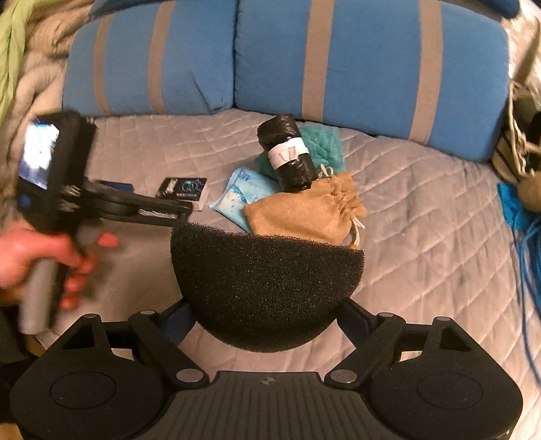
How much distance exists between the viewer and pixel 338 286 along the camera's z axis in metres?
0.129

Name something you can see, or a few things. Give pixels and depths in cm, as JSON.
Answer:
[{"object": "bed", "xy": [428, 218], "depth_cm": 30.6}, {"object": "black foam half-dome", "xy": [267, 288], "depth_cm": 12.3}]

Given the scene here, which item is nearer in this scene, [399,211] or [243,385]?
[243,385]

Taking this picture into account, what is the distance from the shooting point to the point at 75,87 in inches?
20.88

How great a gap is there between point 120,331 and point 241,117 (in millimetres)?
513

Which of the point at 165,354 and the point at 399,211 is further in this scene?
the point at 399,211

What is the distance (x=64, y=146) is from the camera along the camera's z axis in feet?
0.393

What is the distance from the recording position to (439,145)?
41.1 cm

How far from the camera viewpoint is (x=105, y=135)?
1.845 feet

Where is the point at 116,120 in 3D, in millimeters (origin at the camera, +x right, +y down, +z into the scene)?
(-429, -286, 608)

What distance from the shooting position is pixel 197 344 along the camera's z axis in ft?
0.717

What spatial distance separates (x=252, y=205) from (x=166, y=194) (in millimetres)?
129

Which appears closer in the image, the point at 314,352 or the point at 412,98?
the point at 314,352

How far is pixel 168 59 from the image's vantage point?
484mm

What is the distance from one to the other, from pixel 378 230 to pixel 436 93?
0.975ft

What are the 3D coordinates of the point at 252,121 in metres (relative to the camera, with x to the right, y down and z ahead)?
(-0.036, -0.200, 0.507)

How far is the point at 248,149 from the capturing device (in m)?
0.448

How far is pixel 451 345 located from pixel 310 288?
7.3 centimetres
